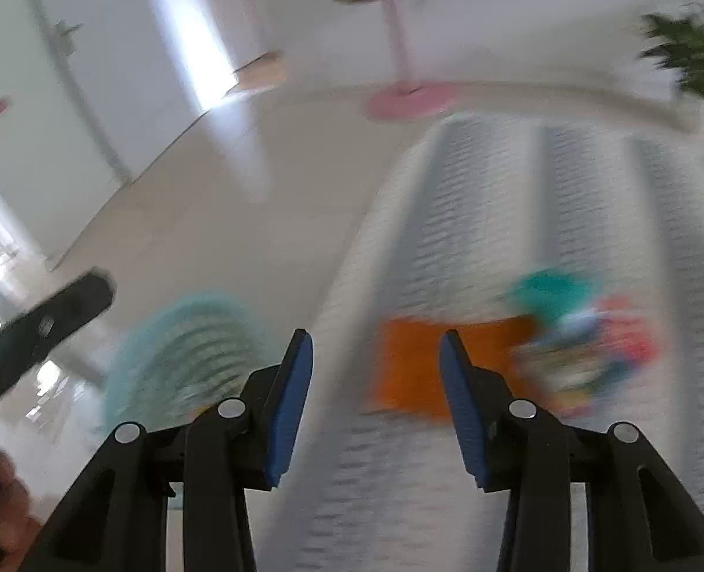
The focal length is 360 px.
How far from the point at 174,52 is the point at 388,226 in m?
2.25

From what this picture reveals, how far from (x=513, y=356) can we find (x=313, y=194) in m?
0.98

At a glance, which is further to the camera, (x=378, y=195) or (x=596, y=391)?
(x=378, y=195)

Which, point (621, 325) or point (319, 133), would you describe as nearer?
point (621, 325)

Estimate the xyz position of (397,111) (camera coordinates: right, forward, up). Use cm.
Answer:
(17.2, 128.7, 68.1)

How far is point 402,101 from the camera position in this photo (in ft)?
4.32

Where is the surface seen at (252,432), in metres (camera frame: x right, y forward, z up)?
(-0.025, 0.081, -0.036)

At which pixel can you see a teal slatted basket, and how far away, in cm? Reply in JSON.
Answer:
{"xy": [187, 360], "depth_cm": 49.5}

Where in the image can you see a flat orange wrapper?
(432,373)

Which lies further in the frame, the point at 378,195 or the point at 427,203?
the point at 378,195

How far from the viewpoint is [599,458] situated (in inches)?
2.49

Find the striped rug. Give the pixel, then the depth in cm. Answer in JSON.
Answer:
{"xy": [585, 202], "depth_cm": 29.1}

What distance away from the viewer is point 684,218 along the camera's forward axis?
24.1cm

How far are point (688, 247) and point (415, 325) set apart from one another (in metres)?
0.27

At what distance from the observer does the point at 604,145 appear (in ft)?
1.08

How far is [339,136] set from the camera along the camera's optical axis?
1.31m

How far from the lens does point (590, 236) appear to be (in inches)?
10.53

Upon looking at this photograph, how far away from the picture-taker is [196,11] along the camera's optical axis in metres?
1.78

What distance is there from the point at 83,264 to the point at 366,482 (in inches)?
65.50

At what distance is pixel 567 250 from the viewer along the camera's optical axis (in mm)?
267
